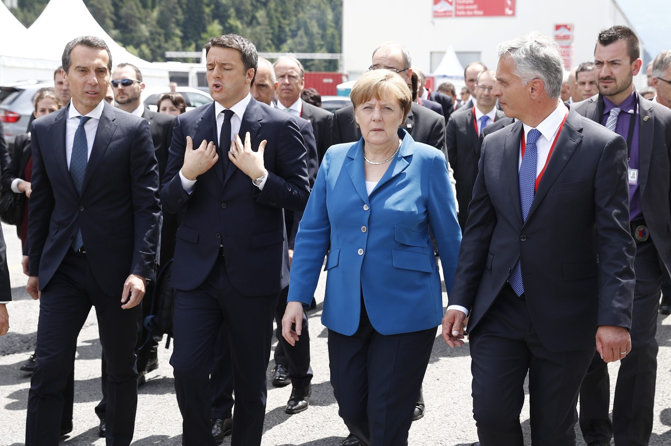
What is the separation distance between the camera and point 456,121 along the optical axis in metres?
8.23

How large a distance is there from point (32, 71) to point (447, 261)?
19.9m

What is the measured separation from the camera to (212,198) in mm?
4027

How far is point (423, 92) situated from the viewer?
36.5ft

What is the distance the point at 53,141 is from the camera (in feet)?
13.4

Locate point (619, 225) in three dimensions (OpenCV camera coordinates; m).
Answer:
(1.14, 0.01, 3.11)

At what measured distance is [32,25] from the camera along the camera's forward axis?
18.5 m

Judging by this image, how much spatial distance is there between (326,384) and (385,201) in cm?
258

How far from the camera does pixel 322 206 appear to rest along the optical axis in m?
3.76

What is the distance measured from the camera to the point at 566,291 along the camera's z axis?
3.25 metres

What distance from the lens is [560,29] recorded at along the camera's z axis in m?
57.9

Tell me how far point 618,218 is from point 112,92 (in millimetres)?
3820

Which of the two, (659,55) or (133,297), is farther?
(659,55)

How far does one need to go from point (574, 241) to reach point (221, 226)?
1763mm

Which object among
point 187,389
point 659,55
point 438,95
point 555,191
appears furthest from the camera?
point 438,95

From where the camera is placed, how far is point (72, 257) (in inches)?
161

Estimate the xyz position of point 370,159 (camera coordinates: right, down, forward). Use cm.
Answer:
(17, -31, 374)

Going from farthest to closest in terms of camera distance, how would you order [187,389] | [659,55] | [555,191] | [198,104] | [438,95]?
[198,104], [438,95], [659,55], [187,389], [555,191]

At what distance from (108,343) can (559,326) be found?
2.37m

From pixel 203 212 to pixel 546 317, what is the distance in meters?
1.82

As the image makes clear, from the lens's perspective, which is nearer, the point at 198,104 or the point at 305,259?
the point at 305,259

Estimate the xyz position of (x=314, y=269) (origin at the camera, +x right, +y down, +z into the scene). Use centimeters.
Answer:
(-10, 23, 375)

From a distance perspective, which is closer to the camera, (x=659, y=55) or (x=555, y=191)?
(x=555, y=191)
